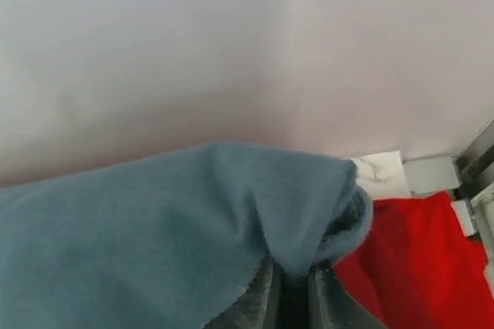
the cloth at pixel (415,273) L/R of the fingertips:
Right
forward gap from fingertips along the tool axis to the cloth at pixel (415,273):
34 mm
